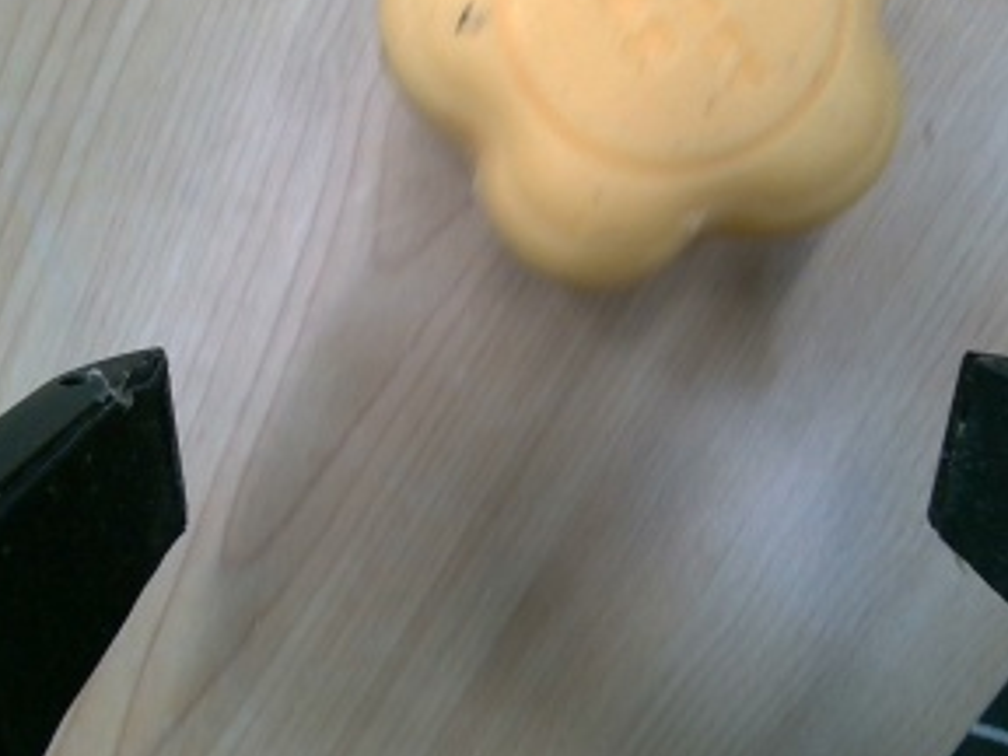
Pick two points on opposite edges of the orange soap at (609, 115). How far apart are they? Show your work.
True span ≈ 5.5 cm
Edges: (425, 115), (901, 115)
Span in the image = 901 − 425 = 476 px
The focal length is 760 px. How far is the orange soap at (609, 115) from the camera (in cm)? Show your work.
Depth = focal length × true span ÷ span in the image = 760 × 5.5 ÷ 476 = 8.8 cm
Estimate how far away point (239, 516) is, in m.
0.13
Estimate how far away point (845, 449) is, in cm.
12.4
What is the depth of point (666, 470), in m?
0.13
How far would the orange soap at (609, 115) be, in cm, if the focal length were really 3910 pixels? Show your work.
Depth = focal length × true span ÷ span in the image = 3910 × 5.5 ÷ 476 = 45.2 cm
